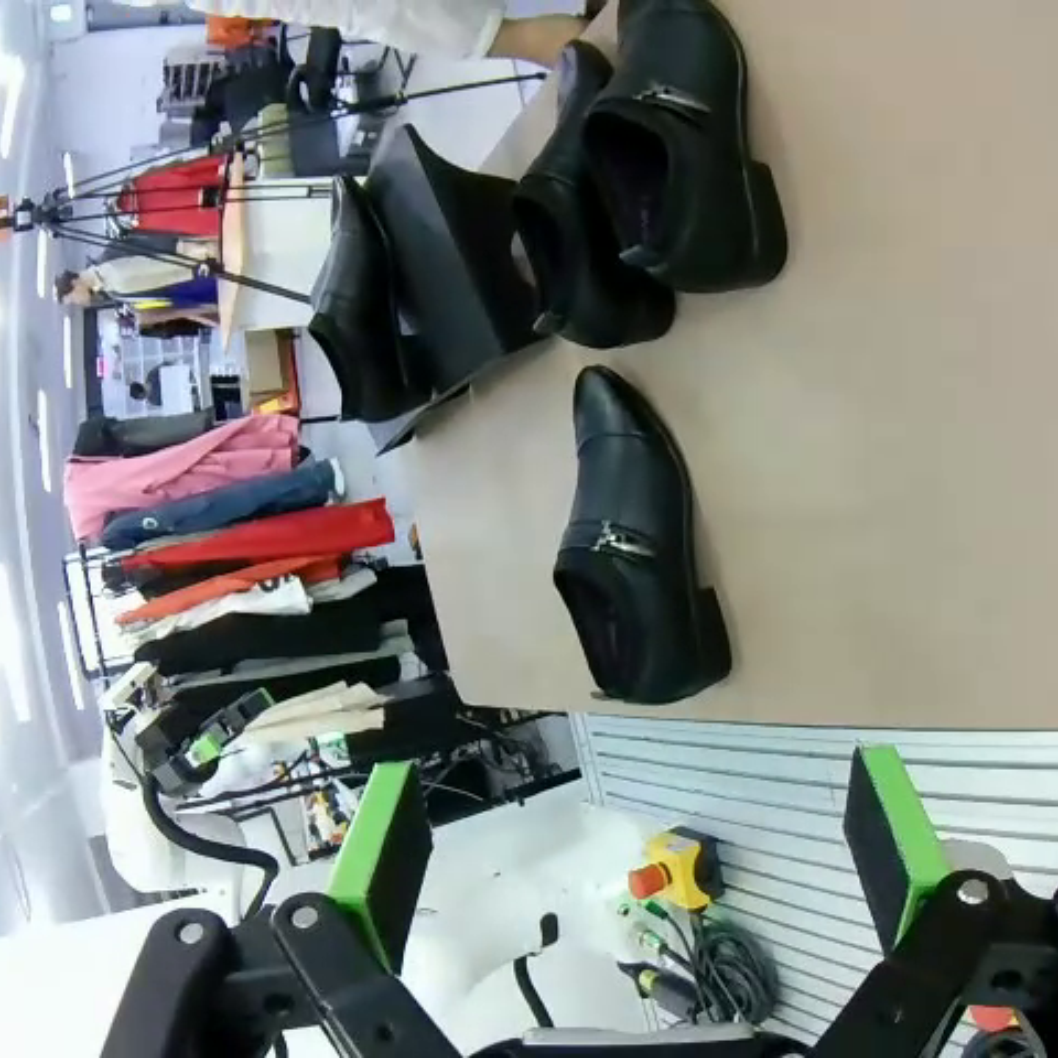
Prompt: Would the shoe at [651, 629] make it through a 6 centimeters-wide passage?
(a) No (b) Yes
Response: a

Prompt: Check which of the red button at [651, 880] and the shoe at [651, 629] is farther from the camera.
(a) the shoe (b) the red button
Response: b

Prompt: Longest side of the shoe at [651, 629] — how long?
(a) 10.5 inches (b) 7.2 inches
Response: a

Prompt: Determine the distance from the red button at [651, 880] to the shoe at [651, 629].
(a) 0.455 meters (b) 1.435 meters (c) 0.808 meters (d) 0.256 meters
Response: a

